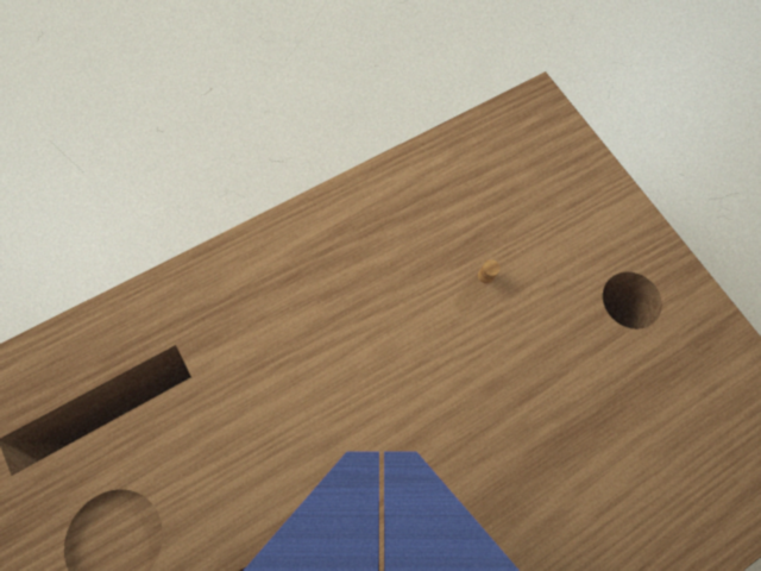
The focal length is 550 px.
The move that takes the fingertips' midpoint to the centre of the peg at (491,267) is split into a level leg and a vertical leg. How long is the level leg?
64 millimetres
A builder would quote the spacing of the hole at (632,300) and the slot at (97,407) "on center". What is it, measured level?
154 millimetres
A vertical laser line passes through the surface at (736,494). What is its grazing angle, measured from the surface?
90°
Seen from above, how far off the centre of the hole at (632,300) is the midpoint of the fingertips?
89 millimetres
